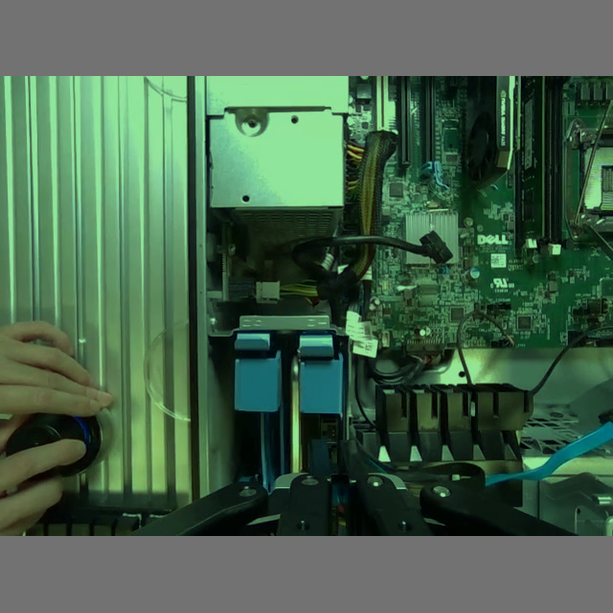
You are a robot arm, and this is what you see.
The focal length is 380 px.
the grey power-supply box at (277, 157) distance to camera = 0.18 m
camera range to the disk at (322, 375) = 0.18 m
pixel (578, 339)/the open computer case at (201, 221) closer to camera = the open computer case at (201, 221)
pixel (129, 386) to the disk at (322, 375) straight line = 0.24 m
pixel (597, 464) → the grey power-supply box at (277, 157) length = 0.28 m
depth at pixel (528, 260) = 0.32 m
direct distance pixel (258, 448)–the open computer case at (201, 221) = 0.13 m
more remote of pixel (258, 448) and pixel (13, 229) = pixel (13, 229)
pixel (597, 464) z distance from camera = 0.24 m
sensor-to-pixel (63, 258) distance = 0.35 m
